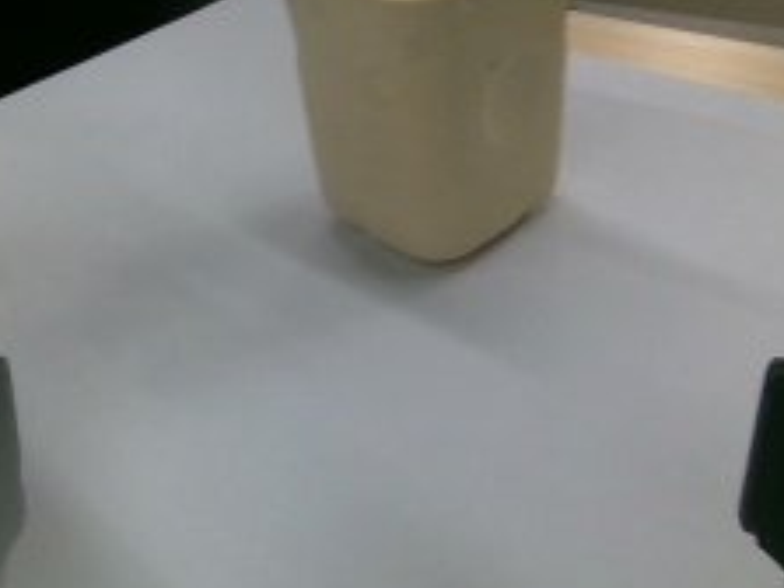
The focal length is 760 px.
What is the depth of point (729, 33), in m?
1.356
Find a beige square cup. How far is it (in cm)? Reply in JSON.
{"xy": [428, 1], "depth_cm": 22.8}
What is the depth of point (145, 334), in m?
0.303
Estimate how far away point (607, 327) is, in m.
0.263
